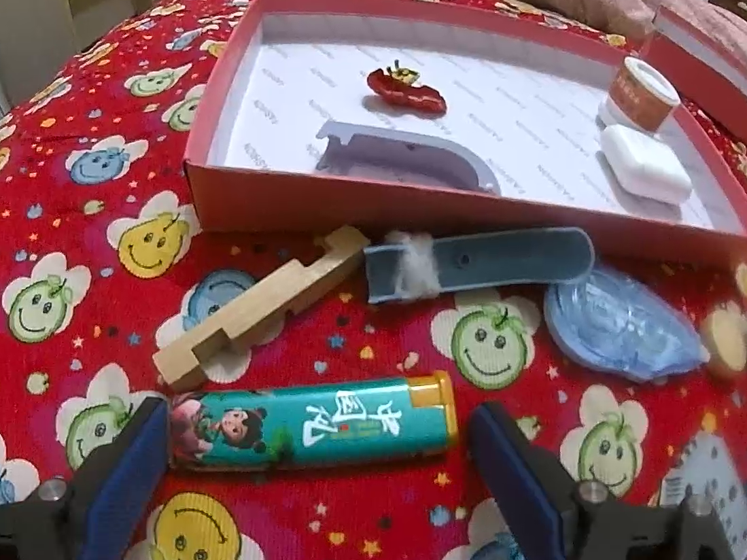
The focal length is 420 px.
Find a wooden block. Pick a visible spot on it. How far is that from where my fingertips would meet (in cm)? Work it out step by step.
Where the fingertips would meet: pixel (319, 400), depth ≈ 13.1 cm
Wooden block: pixel (262, 302), depth ≈ 12.2 cm
Forward = object depth − fingertip depth = 12.2 − 13.1 = -0.9 cm
Right of the fingertips ≈ -1.7 cm
Down from the fingertips ≈ -3.1 cm
Total distance = √(forward² + right² + down²) = √((-0.9)² + (-1.7)² + (-3.1)²) = 3.6 cm
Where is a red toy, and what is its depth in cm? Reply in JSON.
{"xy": [404, 88], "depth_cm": 18.0}
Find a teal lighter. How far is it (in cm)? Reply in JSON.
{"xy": [313, 429], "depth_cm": 10.4}
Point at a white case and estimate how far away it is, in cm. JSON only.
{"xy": [642, 163], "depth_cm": 15.1}
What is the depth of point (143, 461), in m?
0.088
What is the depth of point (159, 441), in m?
0.100
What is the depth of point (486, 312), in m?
0.132
